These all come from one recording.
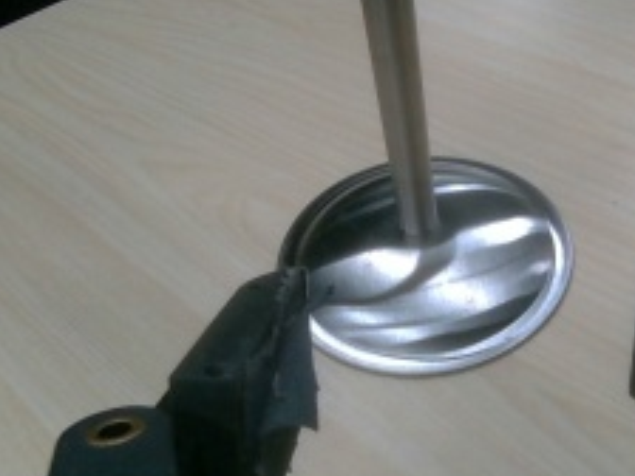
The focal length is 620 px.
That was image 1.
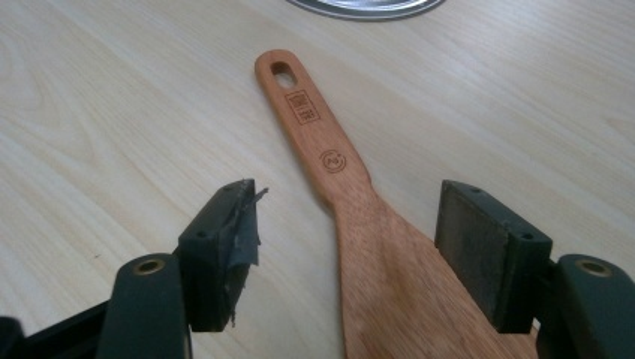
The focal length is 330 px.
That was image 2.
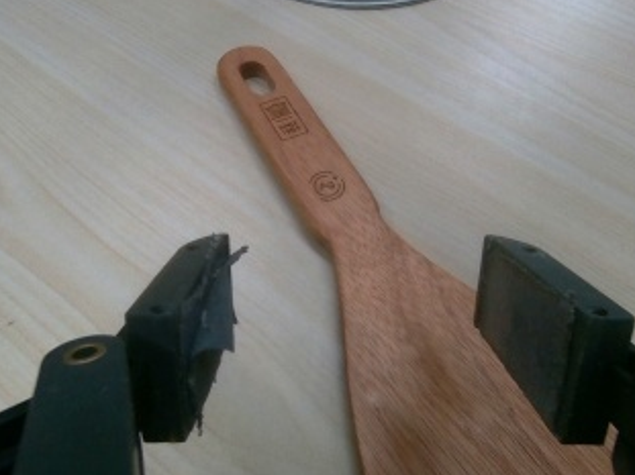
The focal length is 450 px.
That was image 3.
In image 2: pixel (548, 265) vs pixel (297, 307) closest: pixel (548, 265)
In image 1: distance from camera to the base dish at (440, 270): 29 cm
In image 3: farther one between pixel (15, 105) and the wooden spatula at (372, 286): pixel (15, 105)
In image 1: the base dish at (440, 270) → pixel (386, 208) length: 5 cm
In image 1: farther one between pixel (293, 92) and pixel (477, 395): pixel (293, 92)
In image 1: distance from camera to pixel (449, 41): 45 cm
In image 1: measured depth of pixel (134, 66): 50 cm
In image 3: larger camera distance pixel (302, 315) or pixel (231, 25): pixel (231, 25)
